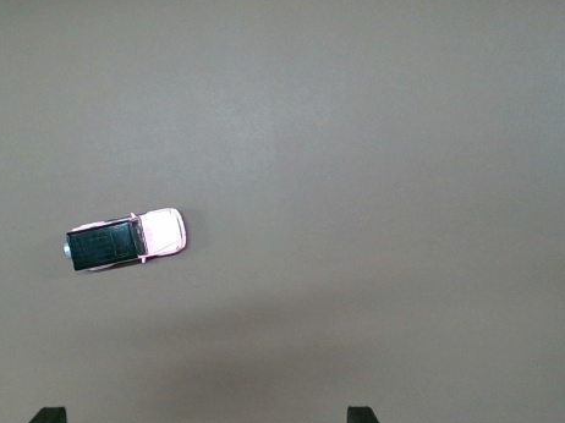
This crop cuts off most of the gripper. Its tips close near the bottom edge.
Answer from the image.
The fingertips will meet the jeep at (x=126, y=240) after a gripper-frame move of 11.2 centimetres left, 2.7 centimetres up and 35.4 centimetres forward.
